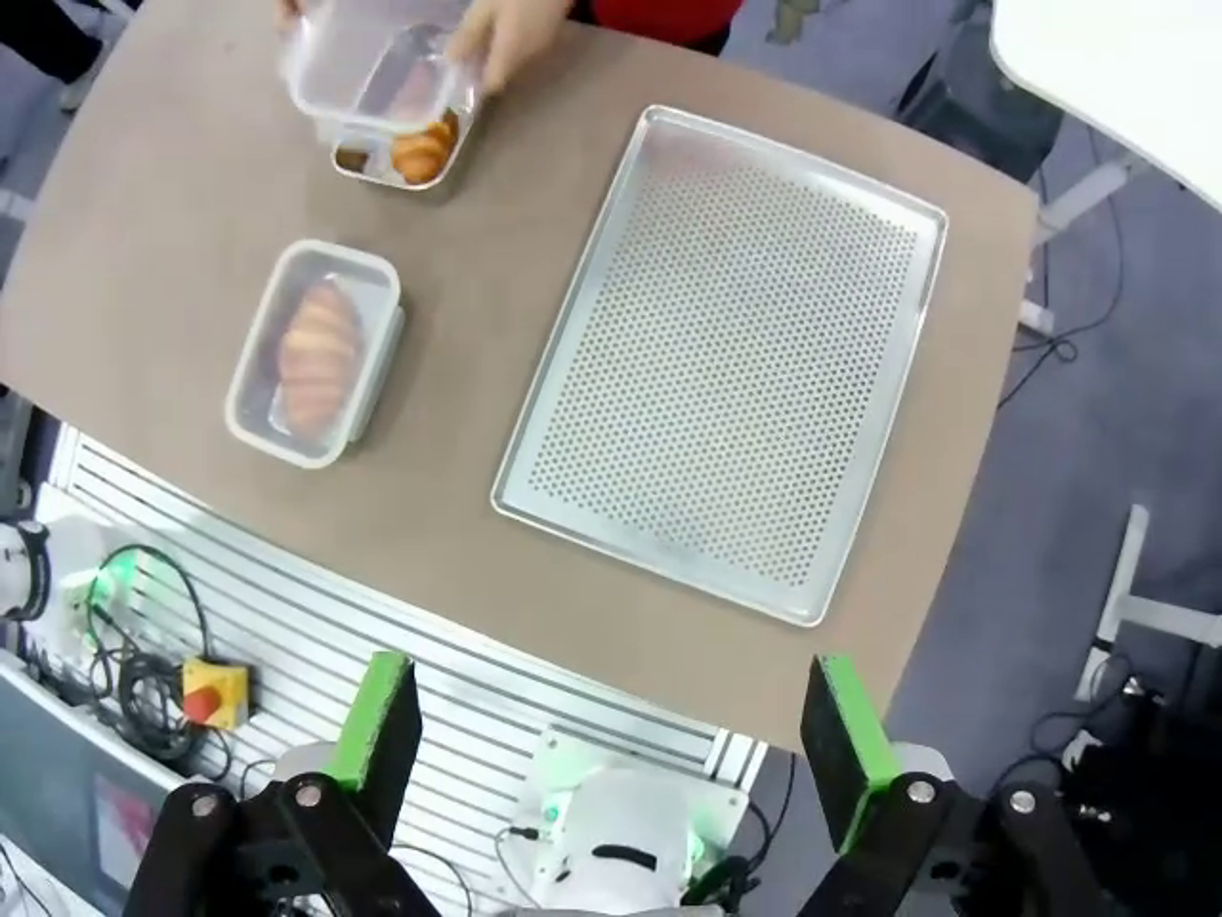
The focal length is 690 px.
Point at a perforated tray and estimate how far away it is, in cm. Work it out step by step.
Position in the image: (736, 365)
Edges: (564, 300), (893, 424)
Size in the image = √((893 - 564)² + (424 - 300)²) = 352 px
Actual size ≈ 31.1 cm
Distance = focal length · actual size / size in the image = 690 · 31.1 / 352 = 61.0 cm
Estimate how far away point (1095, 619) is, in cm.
139.7
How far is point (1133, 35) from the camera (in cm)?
56.9
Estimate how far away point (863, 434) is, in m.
0.578
